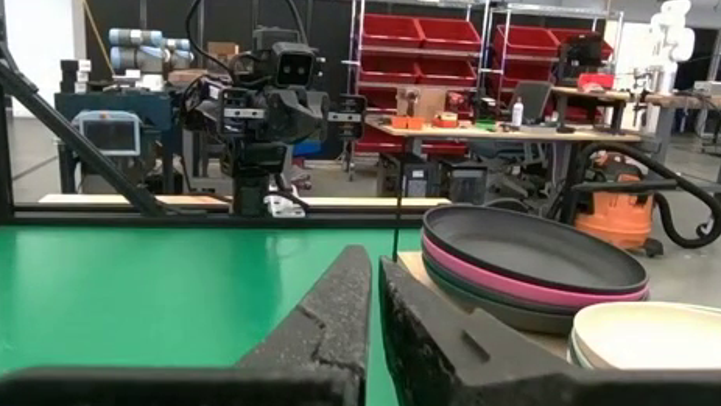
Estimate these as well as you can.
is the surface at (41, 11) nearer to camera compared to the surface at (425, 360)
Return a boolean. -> False
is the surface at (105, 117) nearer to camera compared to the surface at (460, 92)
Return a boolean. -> True
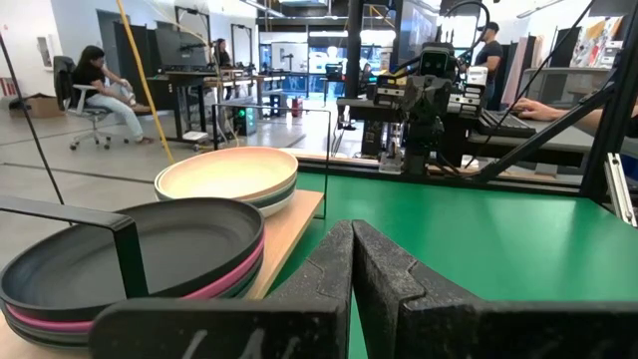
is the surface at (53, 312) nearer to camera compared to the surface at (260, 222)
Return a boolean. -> True
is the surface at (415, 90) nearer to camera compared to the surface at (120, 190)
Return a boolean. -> True
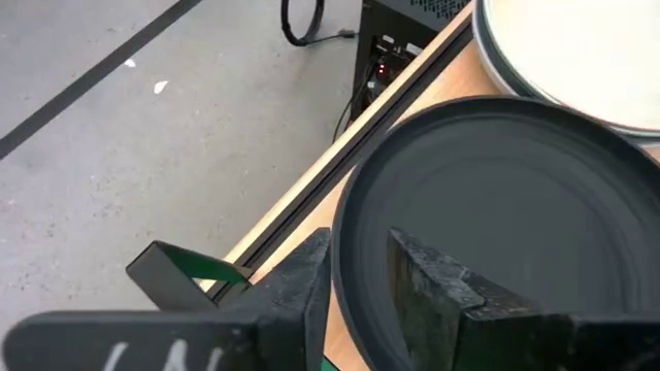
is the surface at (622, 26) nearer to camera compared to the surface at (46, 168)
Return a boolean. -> True
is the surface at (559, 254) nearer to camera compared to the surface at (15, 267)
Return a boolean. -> True
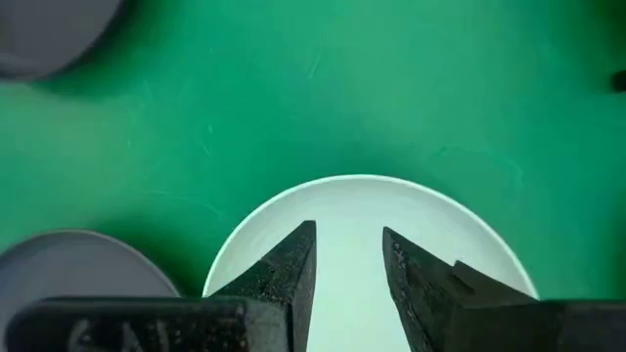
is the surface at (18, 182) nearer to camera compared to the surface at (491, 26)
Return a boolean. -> False
